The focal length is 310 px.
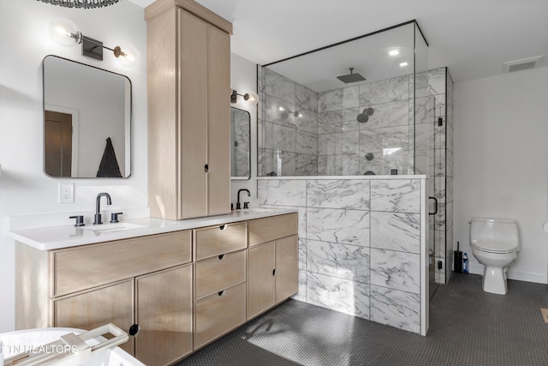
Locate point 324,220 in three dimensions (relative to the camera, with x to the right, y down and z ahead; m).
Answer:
(0.47, 0.35, 2.84)

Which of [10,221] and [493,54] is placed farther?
[493,54]

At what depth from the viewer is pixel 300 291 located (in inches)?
119

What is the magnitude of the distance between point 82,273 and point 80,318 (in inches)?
8.5

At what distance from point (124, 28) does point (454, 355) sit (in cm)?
323

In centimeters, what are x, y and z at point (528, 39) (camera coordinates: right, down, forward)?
(239, -134, 287)

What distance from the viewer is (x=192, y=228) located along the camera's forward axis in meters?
1.97

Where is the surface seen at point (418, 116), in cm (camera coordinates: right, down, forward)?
(138, -64, 293)

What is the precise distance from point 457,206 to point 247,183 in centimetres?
279

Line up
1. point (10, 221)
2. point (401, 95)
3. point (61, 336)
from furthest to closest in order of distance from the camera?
point (401, 95) > point (10, 221) > point (61, 336)

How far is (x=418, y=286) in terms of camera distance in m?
2.37

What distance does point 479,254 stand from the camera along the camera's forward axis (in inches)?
128

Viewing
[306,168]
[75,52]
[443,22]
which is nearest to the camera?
[75,52]

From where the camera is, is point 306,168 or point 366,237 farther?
point 306,168

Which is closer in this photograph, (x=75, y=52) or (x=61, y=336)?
(x=61, y=336)

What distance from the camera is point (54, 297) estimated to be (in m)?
1.37

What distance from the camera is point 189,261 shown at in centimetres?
195

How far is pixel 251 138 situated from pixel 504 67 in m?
3.00

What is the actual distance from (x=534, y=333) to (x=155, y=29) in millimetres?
3667

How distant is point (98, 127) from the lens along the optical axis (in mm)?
2051

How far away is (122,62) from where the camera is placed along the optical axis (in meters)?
2.13

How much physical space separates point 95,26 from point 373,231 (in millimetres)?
2548

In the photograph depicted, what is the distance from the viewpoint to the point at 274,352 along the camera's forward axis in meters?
2.10
